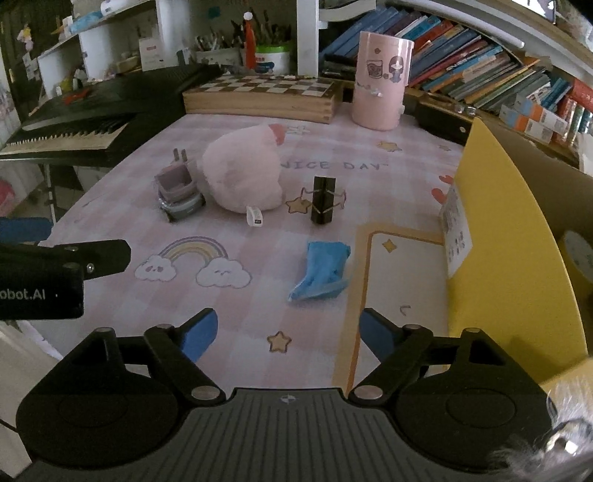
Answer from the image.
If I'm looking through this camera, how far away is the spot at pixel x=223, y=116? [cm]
roughly 44.8 cm

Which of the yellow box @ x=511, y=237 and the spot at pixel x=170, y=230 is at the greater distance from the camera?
the spot at pixel x=170, y=230

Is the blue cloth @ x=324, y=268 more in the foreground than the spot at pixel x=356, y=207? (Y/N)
Y

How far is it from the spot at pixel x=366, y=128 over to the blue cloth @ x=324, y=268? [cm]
roughly 31.3 cm

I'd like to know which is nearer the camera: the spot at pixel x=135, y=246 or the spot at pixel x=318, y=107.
the spot at pixel x=135, y=246

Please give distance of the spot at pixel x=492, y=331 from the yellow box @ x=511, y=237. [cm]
roughly 5.2 cm

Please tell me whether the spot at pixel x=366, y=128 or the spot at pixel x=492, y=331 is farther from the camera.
the spot at pixel x=366, y=128

